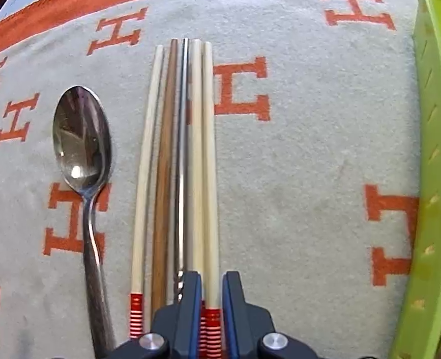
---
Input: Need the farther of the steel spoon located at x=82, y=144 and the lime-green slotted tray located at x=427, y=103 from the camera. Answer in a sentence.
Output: Seen from the camera, of the steel spoon located at x=82, y=144 and the lime-green slotted tray located at x=427, y=103 the further one is the steel spoon.
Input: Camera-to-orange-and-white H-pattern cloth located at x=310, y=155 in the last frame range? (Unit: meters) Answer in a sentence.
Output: The estimated depth of the orange-and-white H-pattern cloth located at x=310, y=155 in the last frame from the camera is 0.143 m.
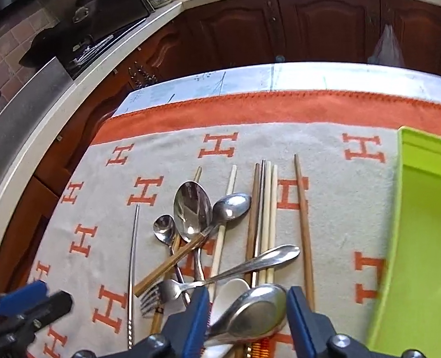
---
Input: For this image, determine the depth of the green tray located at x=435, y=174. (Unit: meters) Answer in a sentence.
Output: Seen from the camera, the green tray located at x=435, y=174 lies at a depth of 0.196 m.
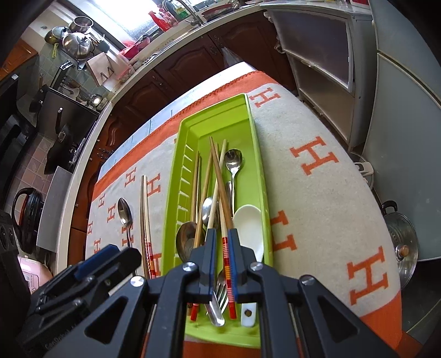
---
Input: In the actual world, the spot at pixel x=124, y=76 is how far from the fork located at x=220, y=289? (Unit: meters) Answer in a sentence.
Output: The distance from the spot at pixel x=124, y=76 to the fork located at x=220, y=289 is 1.439 m.
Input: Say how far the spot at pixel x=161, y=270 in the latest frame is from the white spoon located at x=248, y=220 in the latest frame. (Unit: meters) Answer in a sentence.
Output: A straight line from the spot at pixel x=161, y=270 in the latest frame to the white spoon located at x=248, y=220 in the latest frame would be 0.109 m long.
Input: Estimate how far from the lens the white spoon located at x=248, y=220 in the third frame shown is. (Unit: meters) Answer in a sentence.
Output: The range from the camera to the white spoon located at x=248, y=220 in the third frame shown is 0.175 m.
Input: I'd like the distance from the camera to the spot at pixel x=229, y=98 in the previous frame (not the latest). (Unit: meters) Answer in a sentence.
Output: The camera is separated from the spot at pixel x=229, y=98 in the previous frame (not the latest) by 0.380 m.
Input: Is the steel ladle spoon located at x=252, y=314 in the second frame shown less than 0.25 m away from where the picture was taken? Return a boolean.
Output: true
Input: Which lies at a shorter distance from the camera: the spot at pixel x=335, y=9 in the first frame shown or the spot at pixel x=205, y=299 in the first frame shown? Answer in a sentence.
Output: Out of the spot at pixel x=335, y=9 in the first frame shown and the spot at pixel x=205, y=299 in the first frame shown, closest to the camera is the spot at pixel x=205, y=299 in the first frame shown.
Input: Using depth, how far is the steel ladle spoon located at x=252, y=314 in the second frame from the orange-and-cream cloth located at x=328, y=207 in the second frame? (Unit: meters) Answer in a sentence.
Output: A string stretched from the steel ladle spoon located at x=252, y=314 in the second frame to the orange-and-cream cloth located at x=328, y=207 in the second frame would measure 0.122 m.
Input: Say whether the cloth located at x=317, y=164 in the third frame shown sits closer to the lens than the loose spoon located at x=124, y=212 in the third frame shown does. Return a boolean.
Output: true
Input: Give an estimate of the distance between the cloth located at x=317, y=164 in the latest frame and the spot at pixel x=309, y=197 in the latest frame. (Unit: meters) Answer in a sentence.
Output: Going straight from the cloth located at x=317, y=164 in the latest frame to the spot at pixel x=309, y=197 in the latest frame covers 0.042 m.
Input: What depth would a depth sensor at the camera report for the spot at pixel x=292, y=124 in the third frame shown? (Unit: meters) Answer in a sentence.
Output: The depth of the spot at pixel x=292, y=124 in the third frame shown is 0.209 m.
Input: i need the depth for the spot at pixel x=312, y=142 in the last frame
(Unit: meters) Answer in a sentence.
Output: The z-distance from the camera to the spot at pixel x=312, y=142 in the last frame is 0.184 m.
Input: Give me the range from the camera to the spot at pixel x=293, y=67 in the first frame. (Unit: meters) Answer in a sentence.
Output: The spot at pixel x=293, y=67 in the first frame lies at roughly 0.163 m from the camera.
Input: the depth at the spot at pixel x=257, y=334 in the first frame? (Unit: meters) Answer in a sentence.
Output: Seen from the camera, the spot at pixel x=257, y=334 in the first frame lies at a depth of 0.084 m.
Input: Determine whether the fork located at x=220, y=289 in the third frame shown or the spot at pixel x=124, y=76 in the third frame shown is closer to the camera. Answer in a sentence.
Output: Of the two, the fork located at x=220, y=289 in the third frame shown and the spot at pixel x=124, y=76 in the third frame shown, the one nearest the camera is the fork located at x=220, y=289 in the third frame shown.
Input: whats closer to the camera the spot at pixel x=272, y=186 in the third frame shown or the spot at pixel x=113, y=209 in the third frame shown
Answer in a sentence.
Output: Depth-wise, of the spot at pixel x=272, y=186 in the third frame shown and the spot at pixel x=113, y=209 in the third frame shown, the nearer is the spot at pixel x=272, y=186 in the third frame shown.
